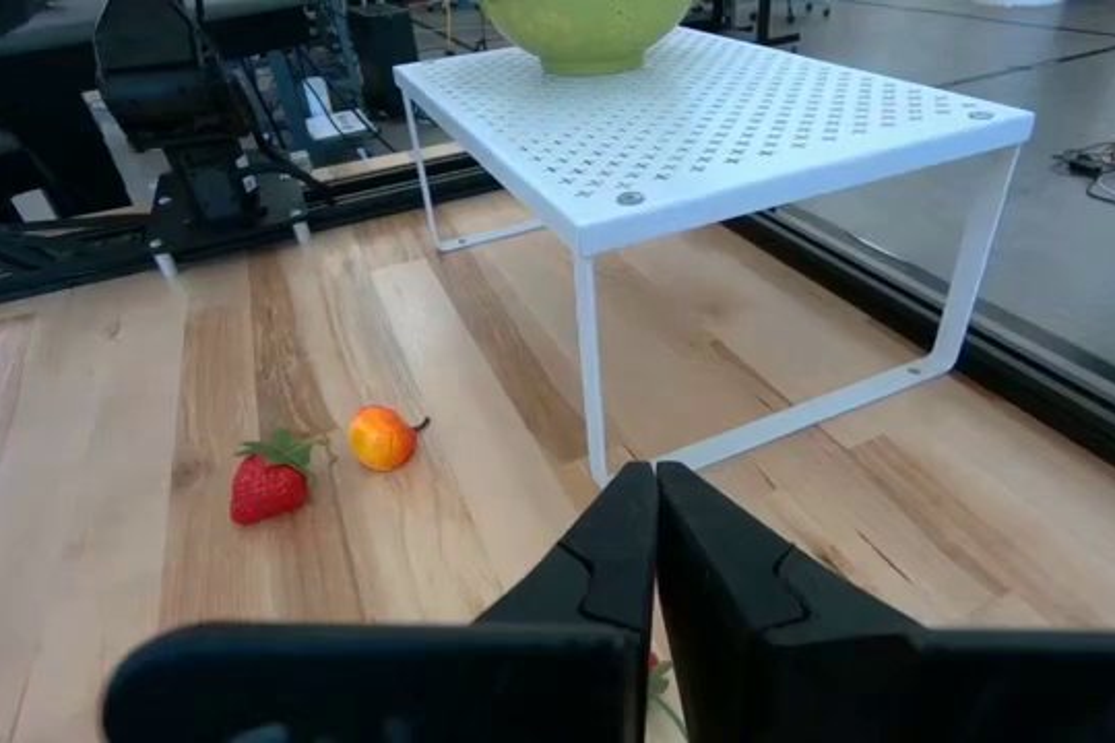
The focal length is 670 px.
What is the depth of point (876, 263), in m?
0.434
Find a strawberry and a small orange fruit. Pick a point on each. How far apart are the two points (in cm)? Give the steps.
Strawberry: pixel (271, 473), depth ≈ 30.3 cm
Small orange fruit: pixel (380, 436), depth ≈ 32.5 cm
Offset in the image plane ≈ 4.6 cm
Depth offset = 32.5 - 30.3 = 2.2 cm
Total distance = √(offset in the image plane² + depth offset²) = √(4.6² + 2.2²) = 5.1 cm
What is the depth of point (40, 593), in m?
0.286
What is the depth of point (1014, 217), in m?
2.573
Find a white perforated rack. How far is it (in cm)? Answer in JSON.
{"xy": [744, 126], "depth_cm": 30.2}
